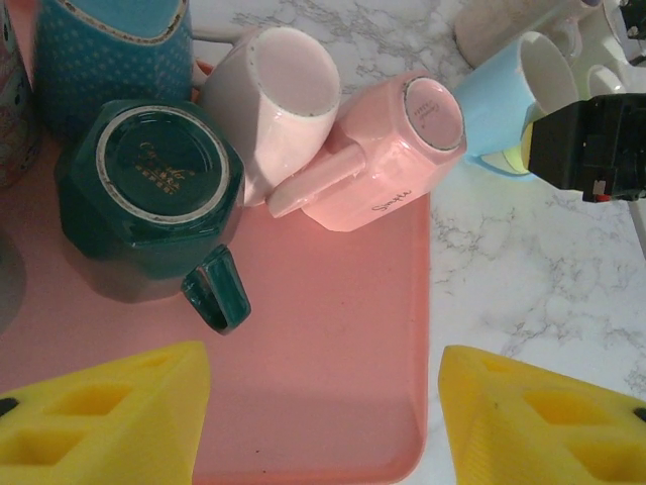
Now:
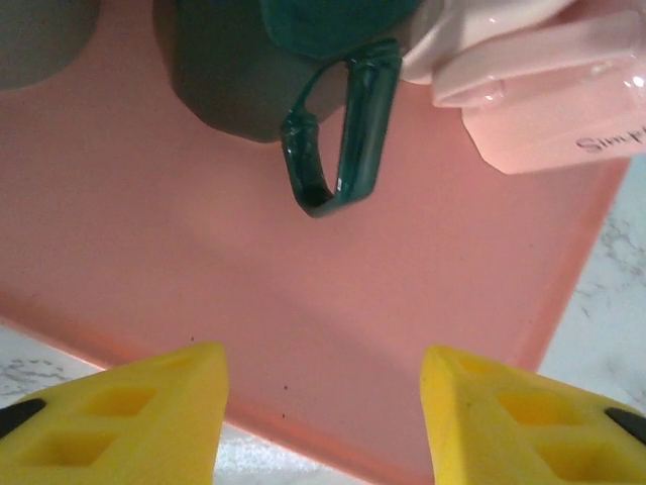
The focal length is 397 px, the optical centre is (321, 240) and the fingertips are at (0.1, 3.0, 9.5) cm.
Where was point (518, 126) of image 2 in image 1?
[335, 209]
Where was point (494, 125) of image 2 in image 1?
[322, 211]
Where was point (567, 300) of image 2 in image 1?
[428, 294]
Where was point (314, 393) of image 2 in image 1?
[279, 445]
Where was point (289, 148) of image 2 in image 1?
[192, 298]
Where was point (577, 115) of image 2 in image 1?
[361, 198]
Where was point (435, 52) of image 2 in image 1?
[259, 192]
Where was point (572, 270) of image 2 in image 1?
[423, 272]
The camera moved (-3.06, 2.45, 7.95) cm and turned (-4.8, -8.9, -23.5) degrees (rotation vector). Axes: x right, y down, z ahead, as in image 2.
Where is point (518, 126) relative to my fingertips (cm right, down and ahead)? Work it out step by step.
Same point in image 1: (335, 209)
Lens distortion: small
Corrected for the turn = (335, 209) rotated by (4.8, 8.9, 23.5) degrees = (415, 196)
Disparity in x = 415 - 518 = -103 px
Pixels from centre = 415 - 321 = 94 px
Depth = (focal length * move right - pixels from centre * move ahead) / disparity = (397 * (-3.06) - 94 * 7.95) / (-103) = (-1214.82 - 747.3) / (-103) = -1962.12 / (-103) = 19.0 cm
Right of the camera = (x - centre x) * depth / focal length = (518 - 321) * 19.0 / 397 = 9.4 cm
Down from the camera = (y - centre y) * depth / focal length = (126 - 240) * 19.0 / 397 = -5.5 cm
Offset = (right, down, depth) - fingertips = (9.4, -5.5, 19.0) - (0.1, 3.0, 9.5) = (9.3, -8.5, 9.5) cm
Between the fingers? no
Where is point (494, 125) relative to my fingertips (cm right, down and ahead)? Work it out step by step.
Same point in image 1: (322, 211)
Lens distortion: small
Corrected for the turn = (322, 211) rotated by (4.8, 8.9, 23.5) degrees = (401, 193)
Disparity in x = 401 - 494 = -93 px
Pixels from centre = 401 - 321 = 80 px
Depth = (focal length * move right - pixels from centre * move ahead) / disparity = (397 * (-3.06) - 80 * 7.95) / (-93) = (-1214.82 - 636) / (-93) = -1850.82 / (-93) = 19.9 cm
Right of the camera = (x - centre x) * depth / focal length = (494 - 321) * 19.9 / 397 = 8.7 cm
Down from the camera = (y - centre y) * depth / focal length = (125 - 240) * 19.9 / 397 = -5.8 cm
Offset = (right, down, depth) - fingertips = (8.7, -5.8, 19.9) - (0.1, 3.0, 9.5) = (8.6, -8.8, 10.4) cm
Between the fingers? no
